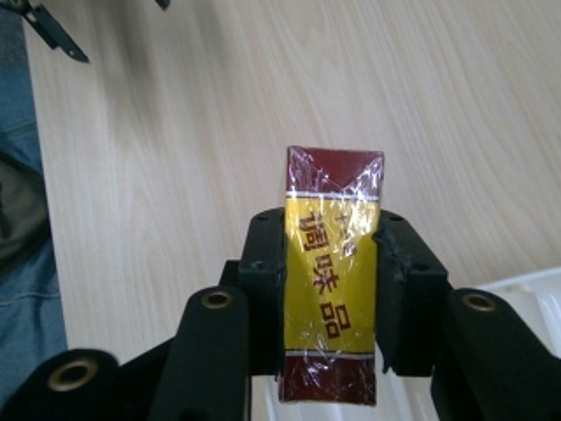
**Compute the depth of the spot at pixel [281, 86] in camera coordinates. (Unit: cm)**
about 32.8 cm

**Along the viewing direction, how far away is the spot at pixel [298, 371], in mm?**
about 88 mm

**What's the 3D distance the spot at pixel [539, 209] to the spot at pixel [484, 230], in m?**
about 0.050 m

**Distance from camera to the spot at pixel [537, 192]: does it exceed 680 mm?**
no

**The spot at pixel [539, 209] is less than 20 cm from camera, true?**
no

